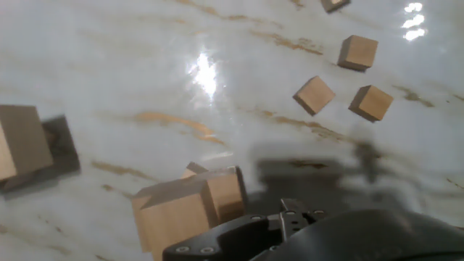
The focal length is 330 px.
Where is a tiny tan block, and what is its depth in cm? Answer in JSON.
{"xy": [193, 170], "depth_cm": 36.3}
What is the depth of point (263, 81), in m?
0.386
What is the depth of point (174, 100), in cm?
39.0
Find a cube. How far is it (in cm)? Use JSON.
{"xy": [373, 101], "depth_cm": 35.8}
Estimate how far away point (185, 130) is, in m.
0.393
